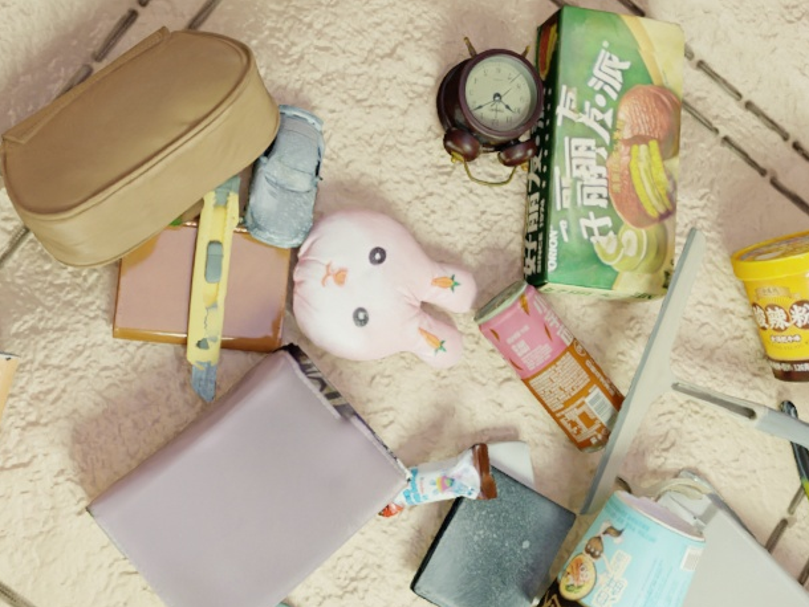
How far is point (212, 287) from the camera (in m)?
0.921
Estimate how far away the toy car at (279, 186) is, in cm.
95.7
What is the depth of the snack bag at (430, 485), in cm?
96.2
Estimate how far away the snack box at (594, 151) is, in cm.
103.1
